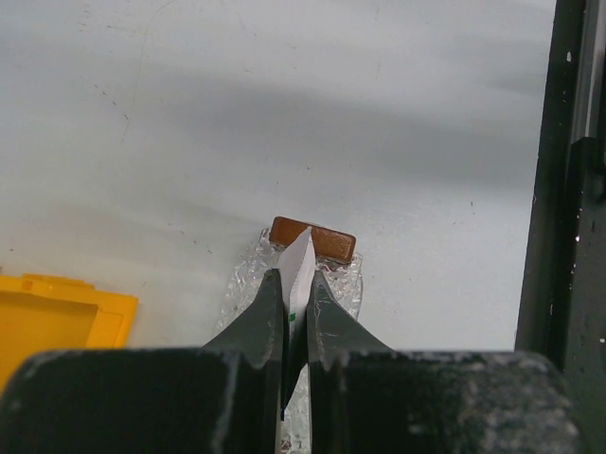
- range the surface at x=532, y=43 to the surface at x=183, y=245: 39.5 centimeters
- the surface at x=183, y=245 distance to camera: 34.1 centimeters
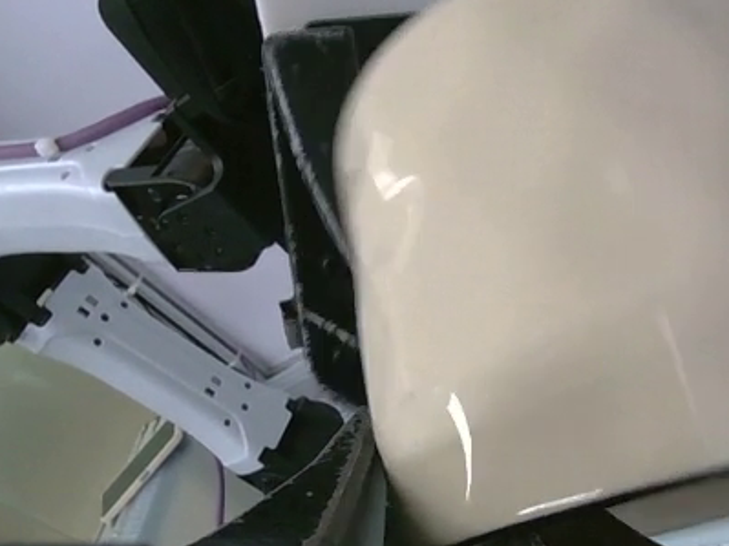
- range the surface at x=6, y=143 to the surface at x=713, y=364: 42.5 centimeters
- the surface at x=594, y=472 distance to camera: 8.3 centimeters
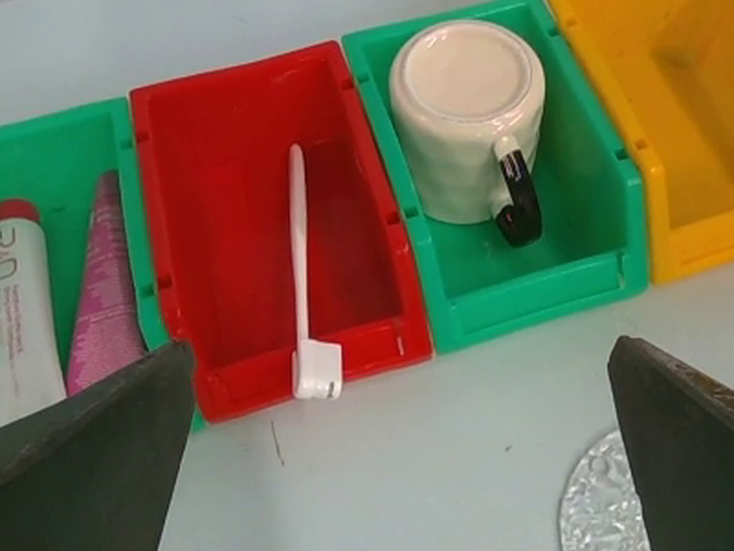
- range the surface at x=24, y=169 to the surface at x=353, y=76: 20.2 centimeters
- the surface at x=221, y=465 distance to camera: 39.5 centimeters
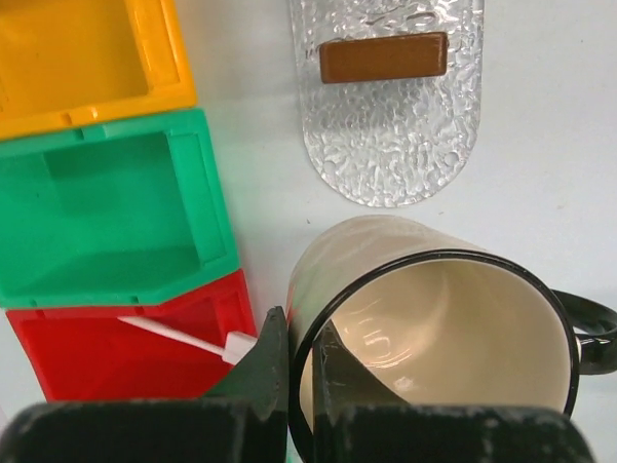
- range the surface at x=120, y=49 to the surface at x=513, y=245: 32.6 centimeters
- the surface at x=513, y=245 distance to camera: 29.8 centimeters
